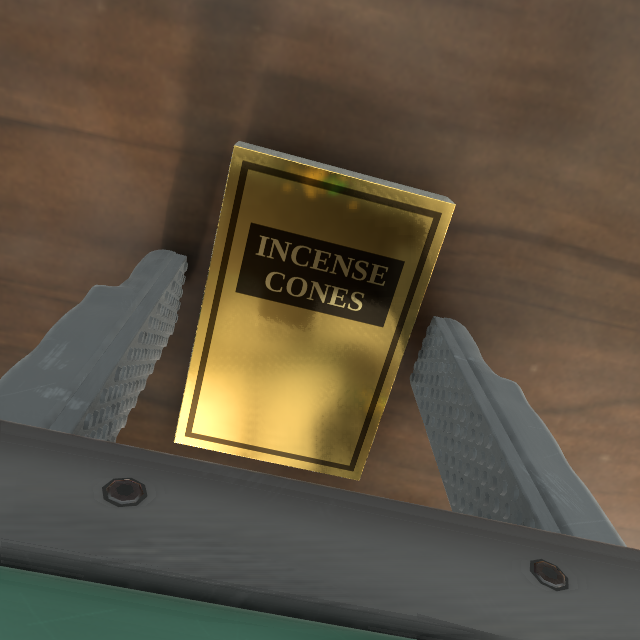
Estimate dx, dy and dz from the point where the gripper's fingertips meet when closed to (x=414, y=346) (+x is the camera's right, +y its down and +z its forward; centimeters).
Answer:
(3.7, 0.9, 1.5)

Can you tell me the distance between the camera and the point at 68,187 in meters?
0.178

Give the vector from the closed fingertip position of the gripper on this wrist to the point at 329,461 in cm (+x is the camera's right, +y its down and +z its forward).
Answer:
(0.8, 4.6, 1.0)

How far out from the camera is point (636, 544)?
0.770 feet

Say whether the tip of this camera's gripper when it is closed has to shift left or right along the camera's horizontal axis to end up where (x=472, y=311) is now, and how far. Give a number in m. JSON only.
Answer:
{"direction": "right", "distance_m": 0.055}

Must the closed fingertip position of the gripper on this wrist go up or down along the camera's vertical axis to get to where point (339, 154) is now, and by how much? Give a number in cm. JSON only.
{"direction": "up", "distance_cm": 4.9}

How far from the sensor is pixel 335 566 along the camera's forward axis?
2.51 inches

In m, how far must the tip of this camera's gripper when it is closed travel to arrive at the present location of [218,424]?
0.043

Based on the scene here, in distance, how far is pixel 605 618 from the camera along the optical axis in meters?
0.067

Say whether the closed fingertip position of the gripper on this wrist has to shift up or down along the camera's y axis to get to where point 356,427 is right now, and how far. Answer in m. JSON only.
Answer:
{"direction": "down", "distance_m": 0.034}

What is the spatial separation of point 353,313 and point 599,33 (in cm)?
10.3

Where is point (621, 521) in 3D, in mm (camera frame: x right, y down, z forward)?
(116, 77, 230)

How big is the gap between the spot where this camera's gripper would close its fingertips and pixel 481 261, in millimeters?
59

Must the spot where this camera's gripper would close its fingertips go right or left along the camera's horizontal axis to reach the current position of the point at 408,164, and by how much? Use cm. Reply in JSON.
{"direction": "right", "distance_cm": 3.1}

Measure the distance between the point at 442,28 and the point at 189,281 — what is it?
0.342 feet

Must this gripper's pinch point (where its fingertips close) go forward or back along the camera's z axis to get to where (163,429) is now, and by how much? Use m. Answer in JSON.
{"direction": "forward", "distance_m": 0.025}

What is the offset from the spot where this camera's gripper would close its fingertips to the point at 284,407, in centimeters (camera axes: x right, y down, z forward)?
(-0.6, 2.7, 0.2)

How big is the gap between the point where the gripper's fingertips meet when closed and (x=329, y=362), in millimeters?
15

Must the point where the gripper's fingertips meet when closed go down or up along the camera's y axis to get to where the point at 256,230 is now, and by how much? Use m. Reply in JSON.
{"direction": "up", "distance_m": 0.025}

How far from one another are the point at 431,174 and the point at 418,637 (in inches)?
5.60
